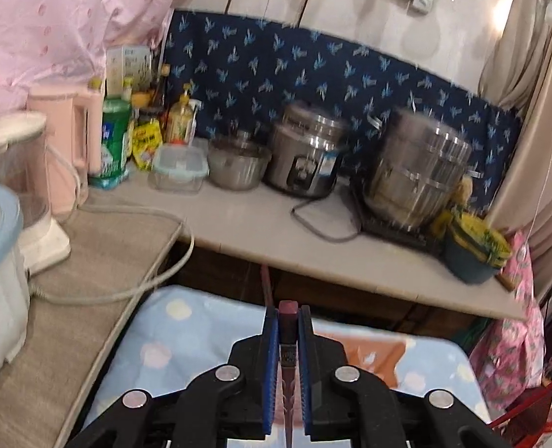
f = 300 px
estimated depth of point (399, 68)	92.3 cm.
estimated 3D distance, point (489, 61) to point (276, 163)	105.6 cm.
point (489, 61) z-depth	93.2 cm.
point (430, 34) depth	93.4 cm.
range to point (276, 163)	88.2 cm.
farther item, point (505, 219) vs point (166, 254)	Point (505, 219).
